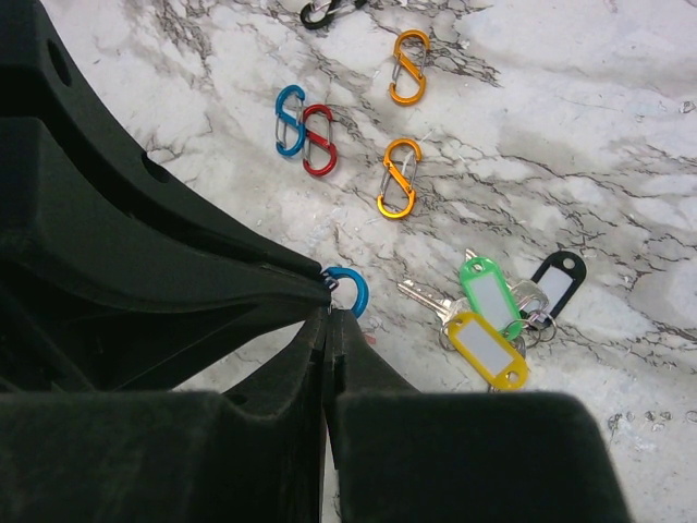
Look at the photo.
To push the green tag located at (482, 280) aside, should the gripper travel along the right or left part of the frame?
right
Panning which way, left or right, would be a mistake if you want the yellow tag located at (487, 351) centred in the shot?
left
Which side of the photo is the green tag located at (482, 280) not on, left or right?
left
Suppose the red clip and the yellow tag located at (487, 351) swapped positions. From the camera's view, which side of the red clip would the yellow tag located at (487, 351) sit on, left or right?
left
